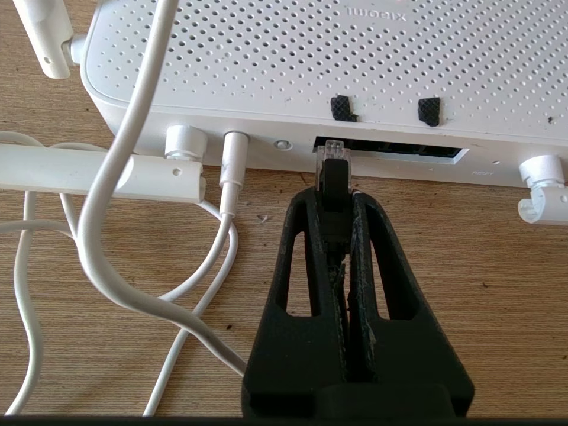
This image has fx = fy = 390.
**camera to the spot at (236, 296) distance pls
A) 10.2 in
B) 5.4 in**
B

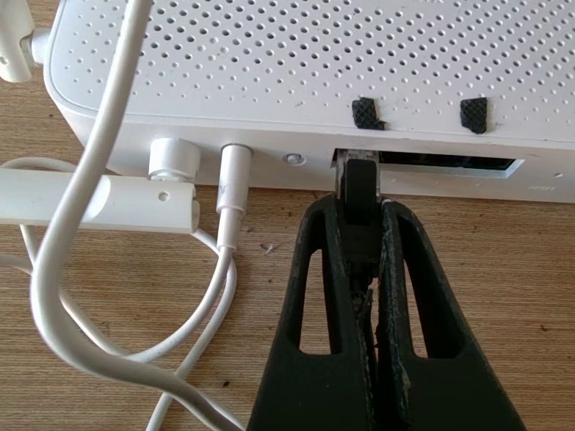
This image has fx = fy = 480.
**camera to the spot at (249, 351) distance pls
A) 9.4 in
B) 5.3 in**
B

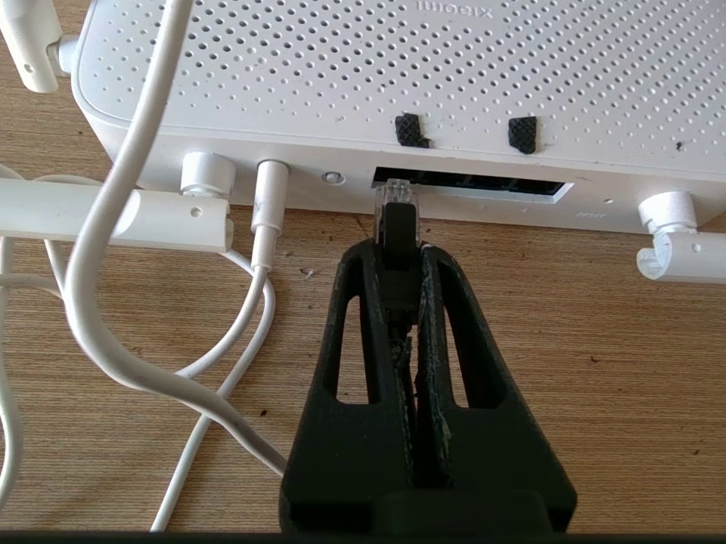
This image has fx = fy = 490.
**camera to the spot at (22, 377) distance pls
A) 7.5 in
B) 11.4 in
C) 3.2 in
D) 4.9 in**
D

